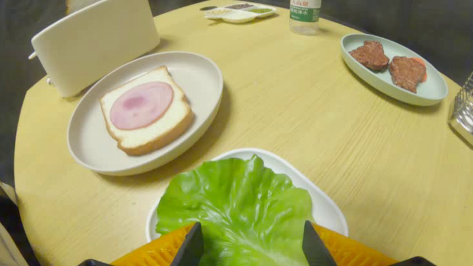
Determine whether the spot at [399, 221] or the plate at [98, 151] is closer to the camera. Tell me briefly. The spot at [399, 221], by the look of it.
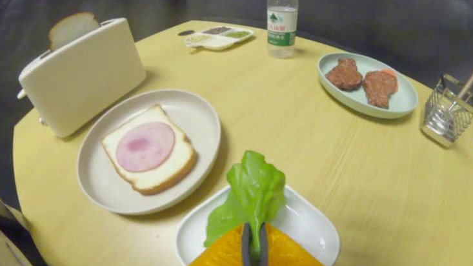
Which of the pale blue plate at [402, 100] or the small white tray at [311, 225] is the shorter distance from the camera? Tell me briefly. The small white tray, it seems.
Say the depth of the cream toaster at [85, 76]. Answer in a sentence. Its depth is about 279 mm.
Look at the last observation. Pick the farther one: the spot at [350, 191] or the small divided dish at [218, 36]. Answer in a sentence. The small divided dish at [218, 36] is the more distant one.
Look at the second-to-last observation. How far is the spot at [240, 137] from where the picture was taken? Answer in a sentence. Its depth is about 230 mm.
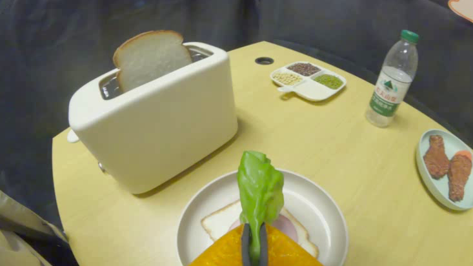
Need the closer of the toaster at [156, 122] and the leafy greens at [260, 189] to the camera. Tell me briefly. The leafy greens, I think.
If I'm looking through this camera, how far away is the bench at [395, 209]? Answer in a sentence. That's 238 mm.
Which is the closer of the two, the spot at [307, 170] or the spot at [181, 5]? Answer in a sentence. The closer one is the spot at [307, 170].
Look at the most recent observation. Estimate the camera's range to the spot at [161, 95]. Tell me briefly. Somewhere near 219 mm.
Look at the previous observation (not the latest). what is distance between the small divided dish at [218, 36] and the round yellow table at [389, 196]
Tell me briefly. Straight line: 555 mm.
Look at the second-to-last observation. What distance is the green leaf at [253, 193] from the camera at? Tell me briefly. Roughly 144 mm.
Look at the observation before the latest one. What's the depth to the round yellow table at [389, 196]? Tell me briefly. Close to 207 mm.
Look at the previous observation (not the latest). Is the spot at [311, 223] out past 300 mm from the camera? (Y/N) N
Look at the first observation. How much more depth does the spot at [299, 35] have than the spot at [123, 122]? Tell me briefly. Just about 169 mm.
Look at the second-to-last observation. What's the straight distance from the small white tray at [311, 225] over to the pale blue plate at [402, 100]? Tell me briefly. 328 mm
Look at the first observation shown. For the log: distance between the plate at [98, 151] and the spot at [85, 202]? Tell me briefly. Around 72 mm.
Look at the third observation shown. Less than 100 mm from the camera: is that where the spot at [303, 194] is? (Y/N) N
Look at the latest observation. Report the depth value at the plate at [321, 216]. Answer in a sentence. It's 235 mm away.
